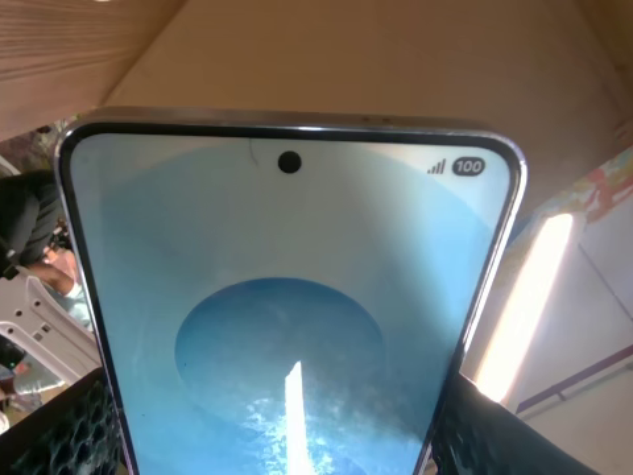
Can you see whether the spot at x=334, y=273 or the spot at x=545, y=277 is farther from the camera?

The spot at x=545, y=277.

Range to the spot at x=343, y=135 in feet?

0.2 ft.

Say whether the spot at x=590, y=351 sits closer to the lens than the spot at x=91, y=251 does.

No.

